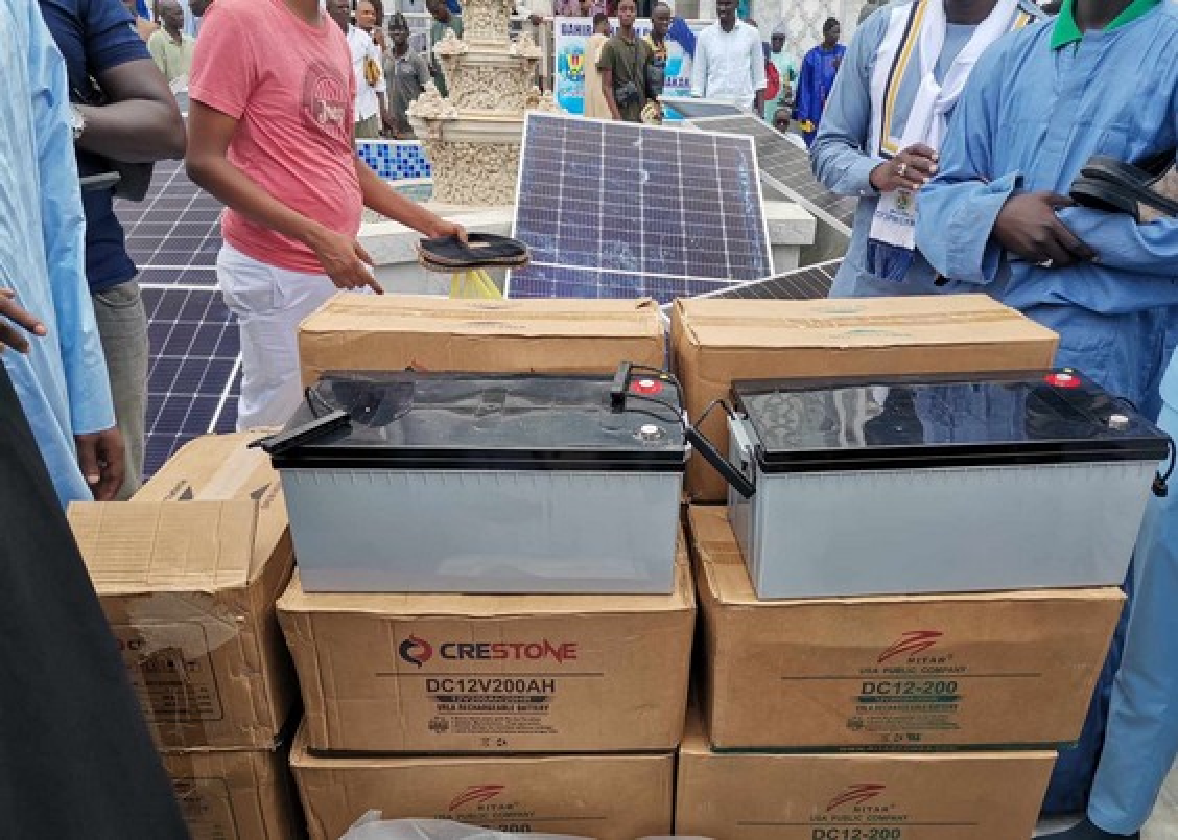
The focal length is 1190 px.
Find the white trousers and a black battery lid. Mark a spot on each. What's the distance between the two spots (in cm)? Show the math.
White trousers: at (268, 331), depth ≈ 245.0 cm
Black battery lid: at (943, 421), depth ≈ 155.1 cm
Offset across the image ≈ 113.9 cm
Depth offset = 245.0 − 155.1 = 89.9 cm
Total distance = √(offset across the image² + depth offset²) = √(113.9² + 89.9²) = 145.1 cm
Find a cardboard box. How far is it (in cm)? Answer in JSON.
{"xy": [890, 661], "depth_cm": 162.1}
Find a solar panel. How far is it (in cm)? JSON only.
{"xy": [182, 312], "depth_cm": 337.1}
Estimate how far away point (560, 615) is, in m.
1.570
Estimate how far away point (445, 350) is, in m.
1.742
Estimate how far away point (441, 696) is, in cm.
163.2
